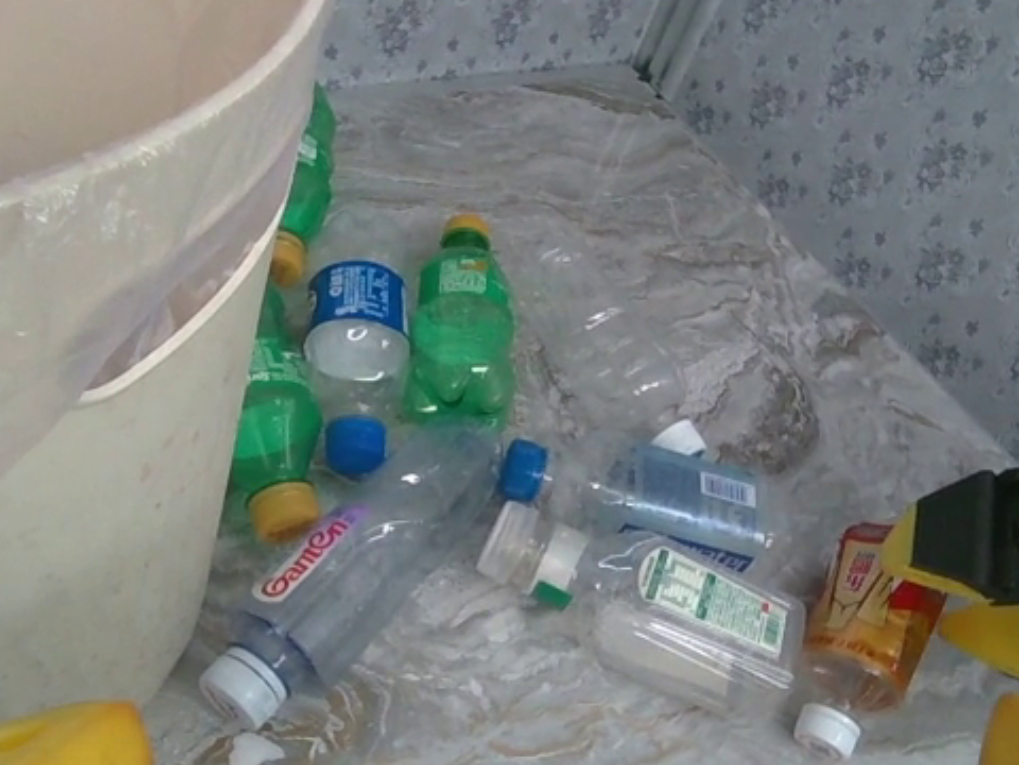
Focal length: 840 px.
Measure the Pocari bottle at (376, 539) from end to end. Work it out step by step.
Real size ~ 17.8 cm
Edges: (227, 713), (475, 426)
Apparent size = sqrt((475 - 227)**2 + (713 - 426)**2) = 379 px
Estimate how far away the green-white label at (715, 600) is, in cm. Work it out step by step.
Real size ~ 7.4 cm
Edges: (642, 567), (781, 631)
Apparent size = sqrt((781 - 642)**2 + (631 - 567)**2) = 153 px
Depth = focal length * real size / apparent size = 840 * 7.4 / 153 = 40.6 cm
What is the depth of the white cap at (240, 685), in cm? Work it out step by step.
Real size ~ 3.2 cm
Edges: (212, 662), (272, 712)
Apparent size = sqrt((272 - 212)**2 + (712 - 662)**2) = 78 px
Depth = focal length * real size / apparent size = 840 * 3.2 / 78 = 34.5 cm
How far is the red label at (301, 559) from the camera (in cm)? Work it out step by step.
Real size ~ 5.7 cm
Edges: (261, 600), (353, 509)
Apparent size = sqrt((353 - 261)**2 + (600 - 509)**2) = 129 px
Depth = focal length * real size / apparent size = 840 * 5.7 / 129 = 37.1 cm
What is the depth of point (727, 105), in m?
0.847
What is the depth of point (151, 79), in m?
0.280
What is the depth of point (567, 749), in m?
0.400
